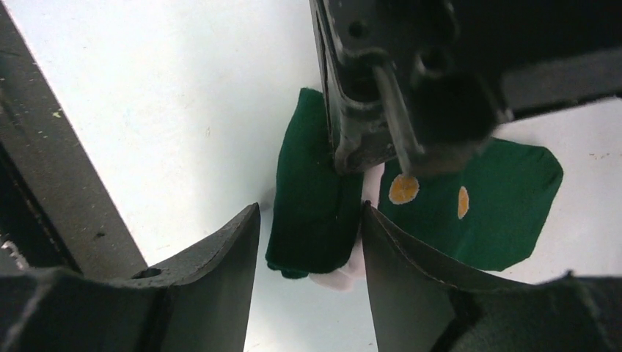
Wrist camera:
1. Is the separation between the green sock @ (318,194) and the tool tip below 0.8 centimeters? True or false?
false
